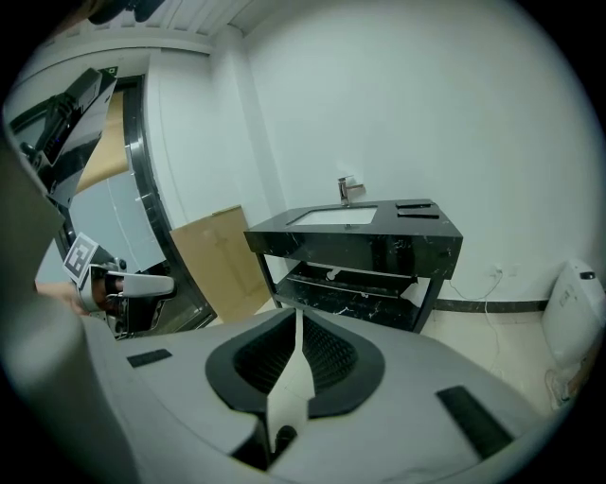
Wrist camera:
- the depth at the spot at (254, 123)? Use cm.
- About 85.3 centimeters.
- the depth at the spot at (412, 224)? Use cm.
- About 39.6 centimeters.
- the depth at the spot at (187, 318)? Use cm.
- About 110.1 centimeters.
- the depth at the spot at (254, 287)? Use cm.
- About 127.7 centimeters.
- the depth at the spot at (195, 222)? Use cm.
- About 87.1 centimeters.
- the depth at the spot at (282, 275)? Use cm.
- About 131.7 centimeters.
